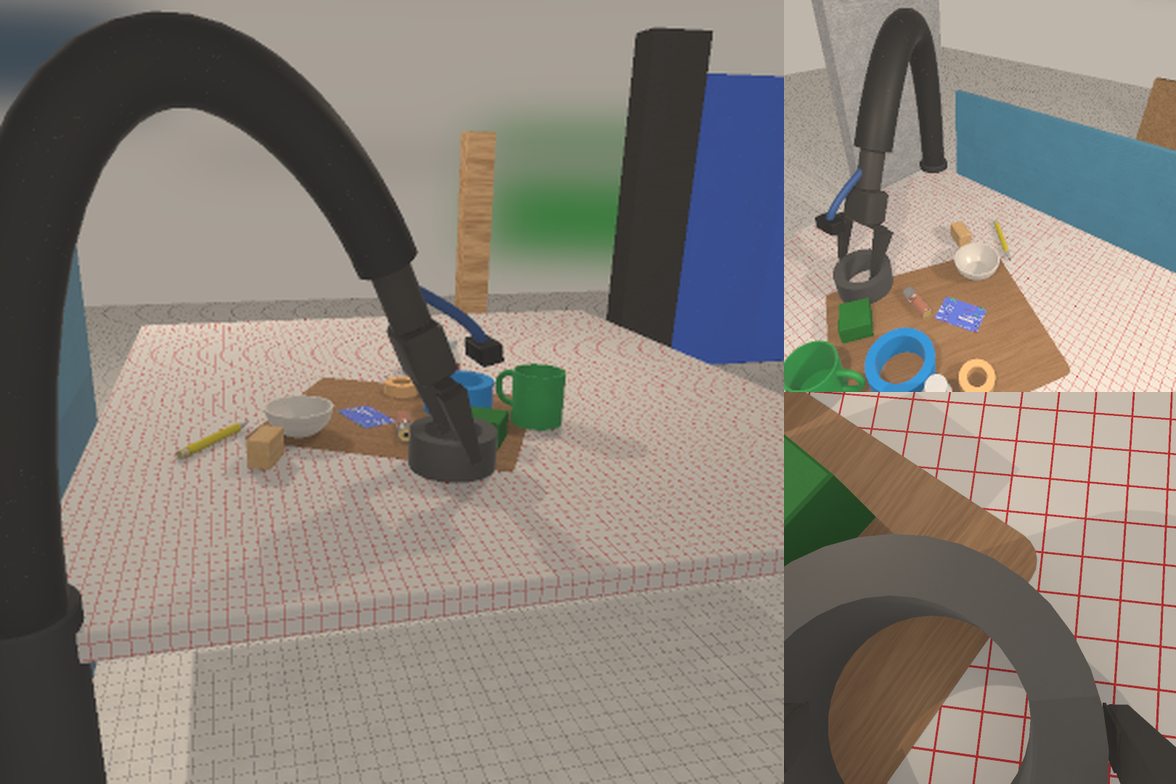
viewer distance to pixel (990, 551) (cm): 14.9
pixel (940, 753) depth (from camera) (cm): 13.7
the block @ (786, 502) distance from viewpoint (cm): 11.9
